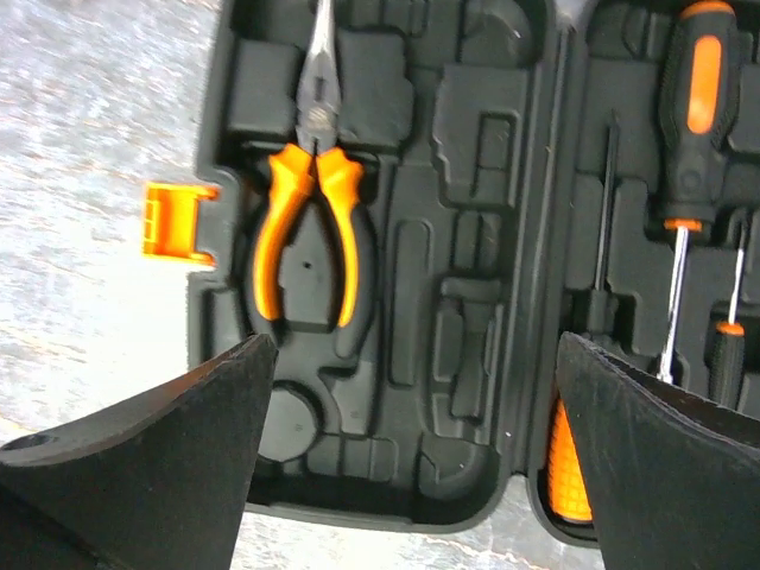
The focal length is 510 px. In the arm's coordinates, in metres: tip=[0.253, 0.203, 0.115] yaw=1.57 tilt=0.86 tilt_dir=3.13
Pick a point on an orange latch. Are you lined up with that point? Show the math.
Orange latch: pixel (171, 198)
Spot straight below the gripper: (413, 318)
Offset right in the picture ~ -0.115 m
Offset up in the picture ~ 0.057 m
Picture right, in the arm's axes = (cos(yaw), sin(yaw)) = (cos(1.57), sin(1.57)) = (0.001, 1.000)
Picture up, in the arm's axes = (-sin(yaw), cos(yaw)) = (-1.000, 0.001)
Move = offset right * picture right + offset up * picture up = -0.115 * (0.001, 1.000) + 0.057 * (-1.000, 0.001) = (-0.057, -0.115) m
New position = tip + move = (0.253, 0.203) + (-0.057, -0.115) = (0.196, 0.088) m
Distance to move = sqrt((-0.057)**2 + (-0.115)**2) = 0.128 m
Lined up (within 0.02 m)? 0.128 >= 0.02, so no
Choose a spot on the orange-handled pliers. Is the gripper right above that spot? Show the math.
Orange-handled pliers: pixel (318, 153)
Spot straight below the gripper: (413, 318)
Offset right in the picture ~ -0.042 m
Offset up in the picture ~ 0.074 m
Picture right, in the arm's axes = (cos(yaw), sin(yaw)) = (cos(1.57), sin(1.57)) = (0.001, 1.000)
Picture up, in the arm's axes = (-sin(yaw), cos(yaw)) = (-1.000, 0.001)
Move = offset right * picture right + offset up * picture up = -0.042 * (0.001, 1.000) + 0.074 * (-1.000, 0.001) = (-0.074, -0.042) m
New position = tip + move = (0.253, 0.203) + (-0.074, -0.042) = (0.179, 0.161) m
Distance to move = sqrt((-0.074)**2 + (-0.042)**2) = 0.085 m
Lined up (within 0.02 m)? 0.085 >= 0.02, so no
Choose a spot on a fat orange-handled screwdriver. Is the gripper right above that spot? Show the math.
Fat orange-handled screwdriver: pixel (700, 92)
Spot straight below the gripper: (413, 318)
Offset right in the picture ~ 0.122 m
Offset up in the picture ~ 0.098 m
Picture right, in the arm's axes = (cos(yaw), sin(yaw)) = (cos(1.57), sin(1.57)) = (0.001, 1.000)
Picture up, in the arm's axes = (-sin(yaw), cos(yaw)) = (-1.000, 0.001)
Move = offset right * picture right + offset up * picture up = 0.122 * (0.001, 1.000) + 0.098 * (-1.000, 0.001) = (-0.098, 0.122) m
New position = tip + move = (0.253, 0.203) + (-0.098, 0.122) = (0.155, 0.325) m
Distance to move = sqrt((-0.098)**2 + 0.122**2) = 0.156 m
Lined up (within 0.02 m)? 0.156 >= 0.02, so no
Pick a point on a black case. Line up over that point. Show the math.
Black case: pixel (486, 83)
Spot straight below the gripper: (413, 318)
Offset right in the picture ~ 0.032 m
Offset up in the picture ~ 0.104 m
Picture right, in the arm's axes = (cos(yaw), sin(yaw)) = (cos(1.57), sin(1.57)) = (0.001, 1.000)
Picture up, in the arm's axes = (-sin(yaw), cos(yaw)) = (-1.000, 0.001)
Move = offset right * picture right + offset up * picture up = 0.032 * (0.001, 1.000) + 0.104 * (-1.000, 0.001) = (-0.104, 0.032) m
New position = tip + move = (0.253, 0.203) + (-0.104, 0.032) = (0.149, 0.235) m
Distance to move = sqrt((-0.104)**2 + 0.032**2) = 0.109 m
Lined up to begin with (within 0.02 m)? 0.109 >= 0.02, so no
